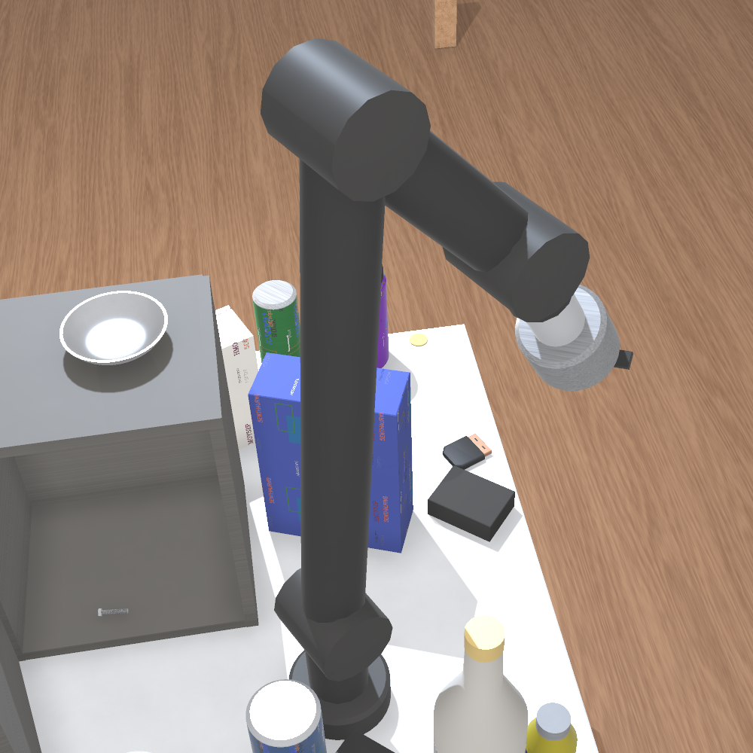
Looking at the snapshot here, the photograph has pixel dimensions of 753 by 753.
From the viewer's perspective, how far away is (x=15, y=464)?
4.326 ft

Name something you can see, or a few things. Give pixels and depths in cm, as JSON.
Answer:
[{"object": "plug", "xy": [466, 452], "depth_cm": 141.7}, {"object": "bowl", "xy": [114, 327], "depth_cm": 113.3}]

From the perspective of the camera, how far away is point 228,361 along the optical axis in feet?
4.420

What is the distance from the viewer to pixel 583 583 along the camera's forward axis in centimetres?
213.5

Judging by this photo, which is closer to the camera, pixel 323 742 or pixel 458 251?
pixel 458 251

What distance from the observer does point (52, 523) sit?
4.452 ft

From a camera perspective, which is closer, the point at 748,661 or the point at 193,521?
the point at 193,521

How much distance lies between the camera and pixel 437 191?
806 mm

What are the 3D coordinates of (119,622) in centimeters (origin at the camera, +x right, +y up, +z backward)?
(-26.7, -25.5, -125.8)

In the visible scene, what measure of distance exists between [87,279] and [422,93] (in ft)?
3.626

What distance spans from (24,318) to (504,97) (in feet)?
7.748

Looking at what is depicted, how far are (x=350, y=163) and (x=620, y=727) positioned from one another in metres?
1.435

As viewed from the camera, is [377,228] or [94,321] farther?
[94,321]

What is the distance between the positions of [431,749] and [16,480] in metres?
0.530

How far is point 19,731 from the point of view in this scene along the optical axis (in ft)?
3.371

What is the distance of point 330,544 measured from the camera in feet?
3.274

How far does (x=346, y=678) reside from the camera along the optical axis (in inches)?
43.32

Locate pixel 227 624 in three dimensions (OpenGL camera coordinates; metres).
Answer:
(-0.155, -0.257, -1.256)
